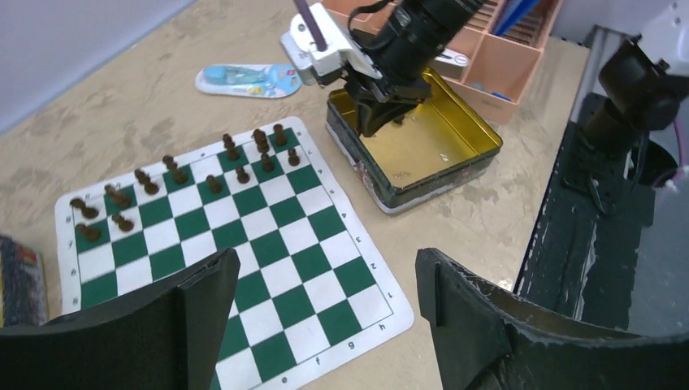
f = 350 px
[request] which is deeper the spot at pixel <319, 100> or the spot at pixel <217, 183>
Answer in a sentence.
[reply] That's the spot at pixel <319, 100>.
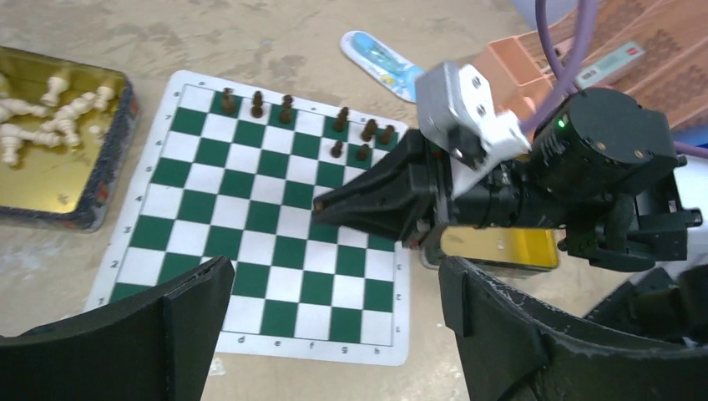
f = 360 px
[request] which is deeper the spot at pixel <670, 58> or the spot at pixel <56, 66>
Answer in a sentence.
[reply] That's the spot at pixel <670, 58>.
